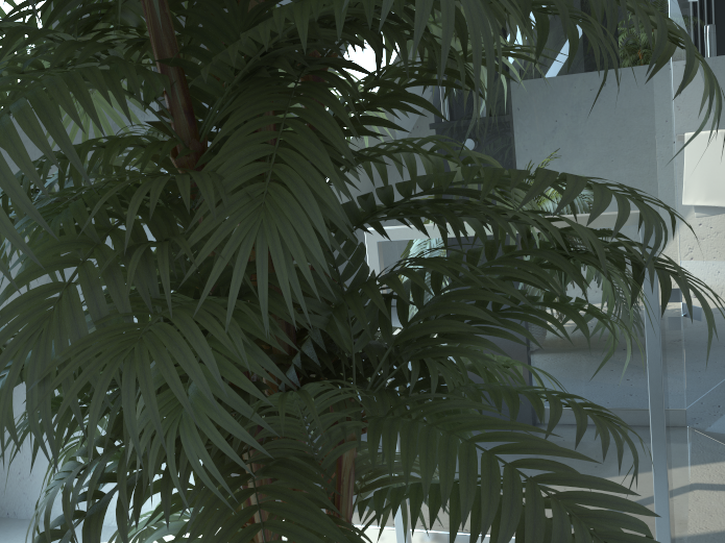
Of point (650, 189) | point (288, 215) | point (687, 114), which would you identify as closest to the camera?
point (288, 215)

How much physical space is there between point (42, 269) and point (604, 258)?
0.58 meters

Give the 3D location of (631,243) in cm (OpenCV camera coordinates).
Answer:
(30, -3, 105)

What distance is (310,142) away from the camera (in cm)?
83

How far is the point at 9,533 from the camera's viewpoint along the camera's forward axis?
2745mm

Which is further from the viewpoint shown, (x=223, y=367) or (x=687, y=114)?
(x=687, y=114)

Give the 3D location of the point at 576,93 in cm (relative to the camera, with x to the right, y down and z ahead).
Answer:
(47, -39, 206)

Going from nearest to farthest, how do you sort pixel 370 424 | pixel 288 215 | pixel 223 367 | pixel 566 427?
1. pixel 288 215
2. pixel 223 367
3. pixel 370 424
4. pixel 566 427

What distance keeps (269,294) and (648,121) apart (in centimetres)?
134

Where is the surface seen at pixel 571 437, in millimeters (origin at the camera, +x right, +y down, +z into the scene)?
(490, 391, 2204)

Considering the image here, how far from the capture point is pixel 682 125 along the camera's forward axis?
291 cm

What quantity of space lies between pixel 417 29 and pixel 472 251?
0.47m

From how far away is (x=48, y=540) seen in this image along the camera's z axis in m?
0.93

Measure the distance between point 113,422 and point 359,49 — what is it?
1.46 metres

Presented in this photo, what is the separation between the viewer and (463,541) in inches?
92.1

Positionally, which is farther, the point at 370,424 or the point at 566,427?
the point at 566,427

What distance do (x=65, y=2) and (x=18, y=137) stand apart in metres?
0.43

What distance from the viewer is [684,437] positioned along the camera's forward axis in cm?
302

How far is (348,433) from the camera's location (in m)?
0.99

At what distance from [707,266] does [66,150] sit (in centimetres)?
249

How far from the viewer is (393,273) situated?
3.03 feet

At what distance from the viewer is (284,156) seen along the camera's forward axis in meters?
0.81

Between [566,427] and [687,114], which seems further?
[687,114]
